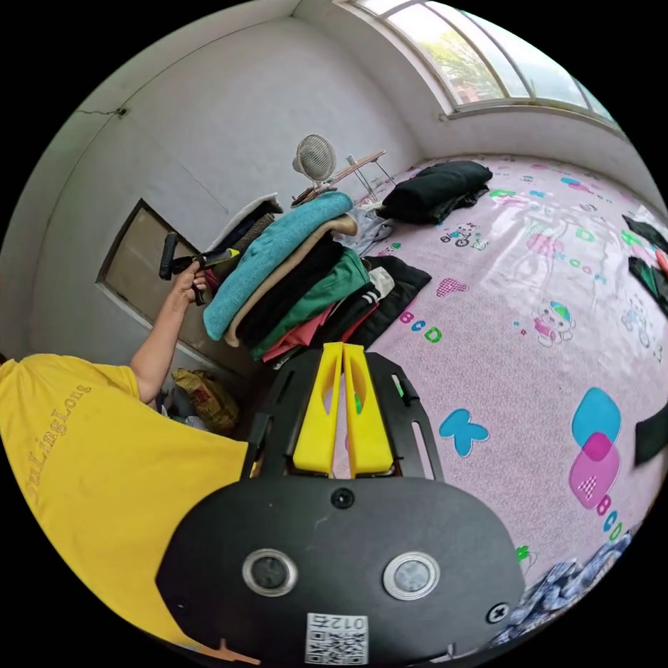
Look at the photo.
**Say whether the spot at [218, 399] is located less than 300 cm from the camera that shot this. Write 1 for yes and 0 for no.**
1

**How far away does the spot at [378, 363] sit from the point where this was shot?**
Roughly 9.9 cm from the viewpoint.

**Depth reading at the spot at [428, 183]?**
60.5 cm.

**Who's farther from the camera here, the spot at [415, 494] or the spot at [342, 318]?**
The spot at [342, 318], I'd say.

**In terms of distance to the camera, which is greater: the spot at [370, 316] or the spot at [377, 371]?**
The spot at [370, 316], it's more distant.

**Please compute the straight-line distance between the spot at [378, 363] and the spot at [377, 371].**
Estimated: 0.6 cm.

